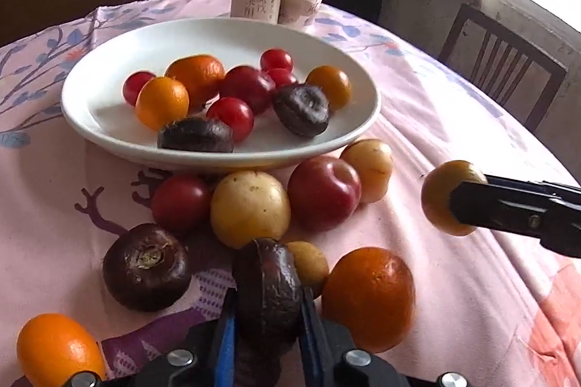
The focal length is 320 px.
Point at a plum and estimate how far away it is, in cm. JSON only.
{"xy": [323, 193], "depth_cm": 15.6}
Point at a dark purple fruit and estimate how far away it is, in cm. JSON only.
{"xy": [269, 293], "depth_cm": 10.6}
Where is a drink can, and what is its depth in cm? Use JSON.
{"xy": [256, 2], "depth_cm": 32.8}
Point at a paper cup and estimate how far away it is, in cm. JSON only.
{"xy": [303, 3], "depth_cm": 35.1}
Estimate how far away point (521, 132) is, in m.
0.298
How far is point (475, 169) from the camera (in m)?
0.129
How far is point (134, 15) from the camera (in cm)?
37.8
